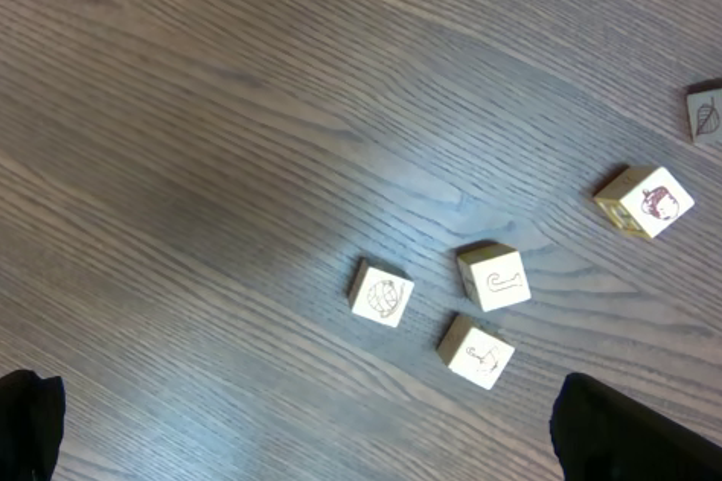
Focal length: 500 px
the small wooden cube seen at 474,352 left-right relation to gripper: Right.
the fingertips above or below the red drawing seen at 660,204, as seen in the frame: Below.
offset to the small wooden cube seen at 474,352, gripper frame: Right: 0.112 meters / down: 0.126 meters / forward: 0.163 meters.
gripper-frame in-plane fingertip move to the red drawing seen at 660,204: Right: 0.212 meters / down: 0.040 meters.
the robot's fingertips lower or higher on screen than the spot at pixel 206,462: Higher.
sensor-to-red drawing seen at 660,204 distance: 0.280 meters.
